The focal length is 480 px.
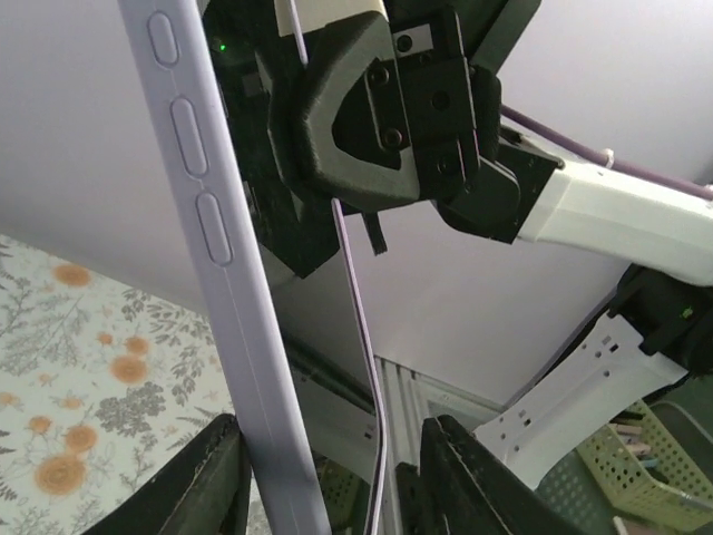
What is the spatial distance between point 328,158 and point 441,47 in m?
0.09

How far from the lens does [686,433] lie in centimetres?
95.1

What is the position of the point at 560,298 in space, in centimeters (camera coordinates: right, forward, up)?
(33.0, 80.0, -5.0)

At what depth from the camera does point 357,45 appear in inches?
5.52

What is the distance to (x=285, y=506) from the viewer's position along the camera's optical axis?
8.8 centimetres

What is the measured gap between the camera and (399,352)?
0.83 m

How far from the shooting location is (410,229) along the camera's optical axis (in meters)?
0.72

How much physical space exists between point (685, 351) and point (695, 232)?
0.342 ft

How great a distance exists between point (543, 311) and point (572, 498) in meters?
0.29

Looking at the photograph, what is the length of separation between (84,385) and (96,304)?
0.14 metres

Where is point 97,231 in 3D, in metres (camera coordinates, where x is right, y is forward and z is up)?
(-0.381, 0.684, 0.053)

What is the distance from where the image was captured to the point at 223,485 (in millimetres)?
74

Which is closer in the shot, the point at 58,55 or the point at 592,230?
the point at 592,230

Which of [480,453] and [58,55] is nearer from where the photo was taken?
[480,453]

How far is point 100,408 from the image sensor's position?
0.49 metres

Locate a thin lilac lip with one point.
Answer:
[369,357]

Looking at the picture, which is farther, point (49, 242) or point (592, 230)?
point (49, 242)

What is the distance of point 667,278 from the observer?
398 millimetres
